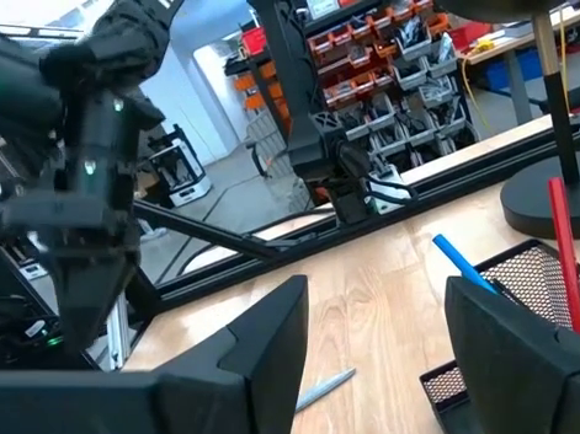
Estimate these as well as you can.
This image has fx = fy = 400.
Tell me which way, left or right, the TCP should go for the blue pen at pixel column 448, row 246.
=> Easy: right.
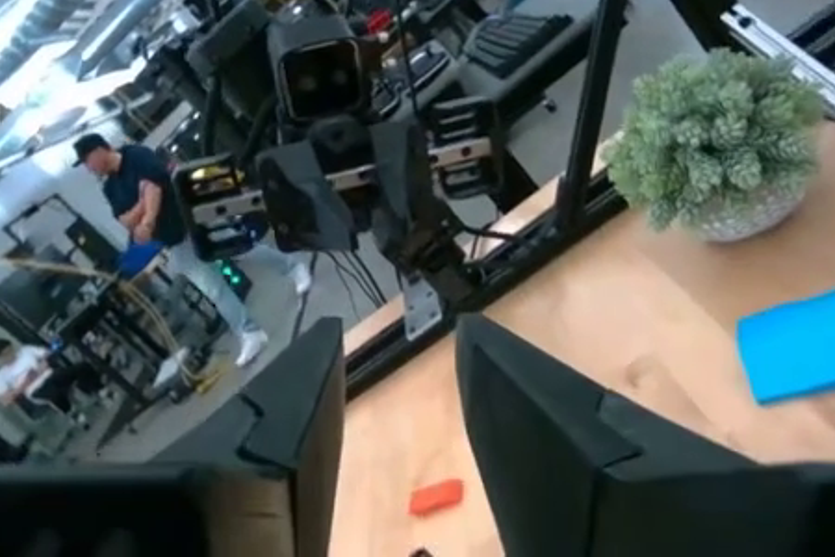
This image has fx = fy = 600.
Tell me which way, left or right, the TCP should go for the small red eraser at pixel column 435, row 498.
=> Easy: right.
